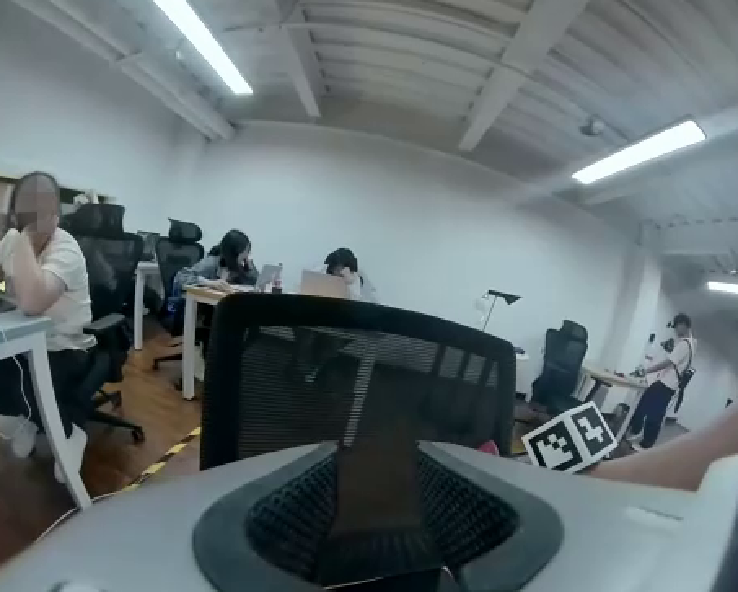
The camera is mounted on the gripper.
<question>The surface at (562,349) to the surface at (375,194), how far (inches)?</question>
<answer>94.9 in.</answer>
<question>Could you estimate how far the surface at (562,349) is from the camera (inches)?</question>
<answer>75.0 in.</answer>
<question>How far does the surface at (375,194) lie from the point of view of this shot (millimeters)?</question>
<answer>2554 mm.</answer>
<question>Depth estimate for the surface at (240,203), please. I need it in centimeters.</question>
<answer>260.0 cm.</answer>
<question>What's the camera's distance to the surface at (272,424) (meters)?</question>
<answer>0.256 m.</answer>
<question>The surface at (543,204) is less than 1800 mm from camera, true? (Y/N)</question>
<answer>N.</answer>
